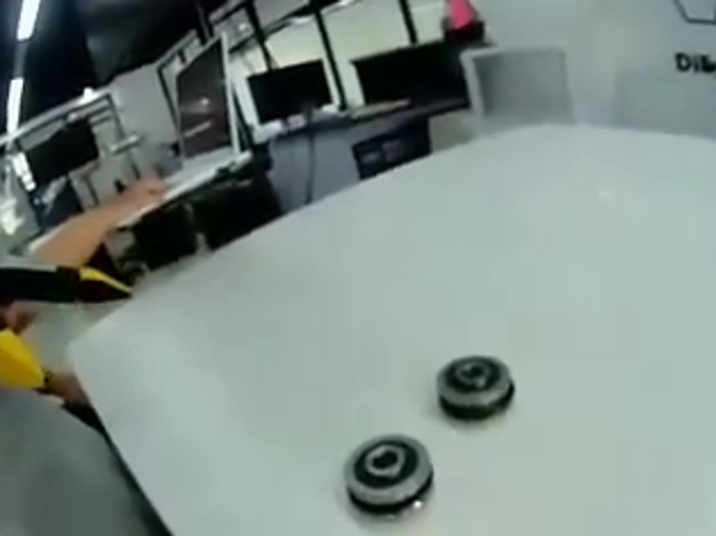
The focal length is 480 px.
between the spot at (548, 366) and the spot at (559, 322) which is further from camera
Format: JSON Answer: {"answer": "spot at (559, 322)"}
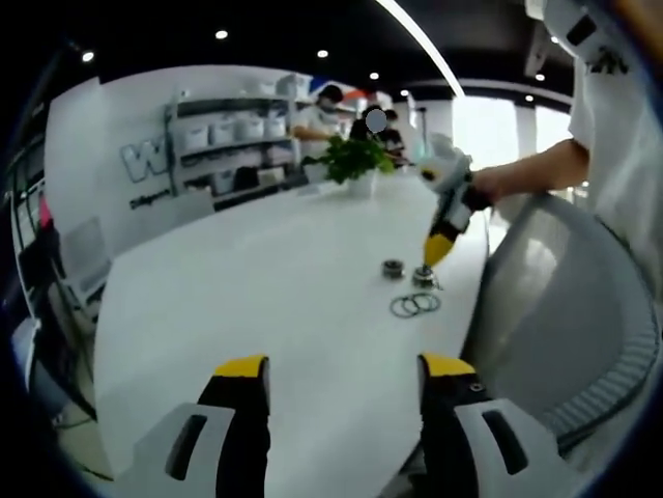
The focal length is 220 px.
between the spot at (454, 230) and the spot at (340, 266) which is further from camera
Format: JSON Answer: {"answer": "spot at (340, 266)"}
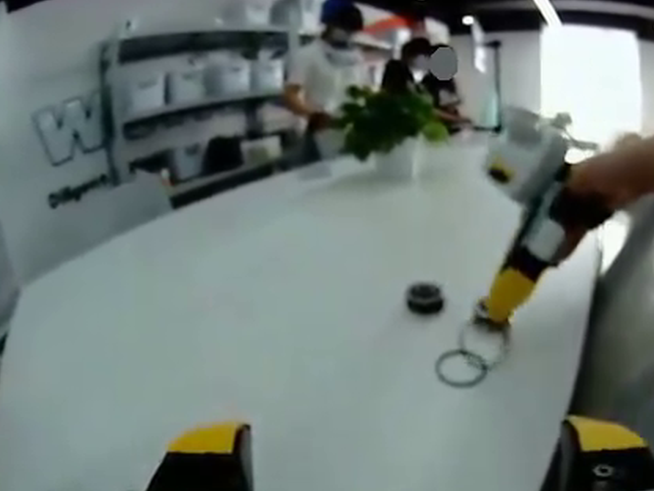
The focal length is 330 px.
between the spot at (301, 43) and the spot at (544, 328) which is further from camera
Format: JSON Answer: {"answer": "spot at (301, 43)"}
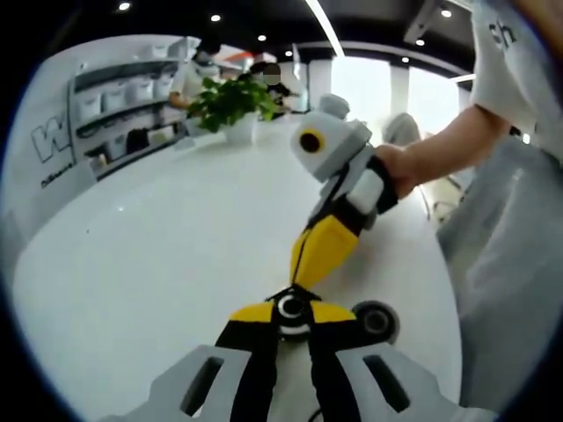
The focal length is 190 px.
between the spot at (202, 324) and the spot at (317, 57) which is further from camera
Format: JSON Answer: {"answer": "spot at (317, 57)"}
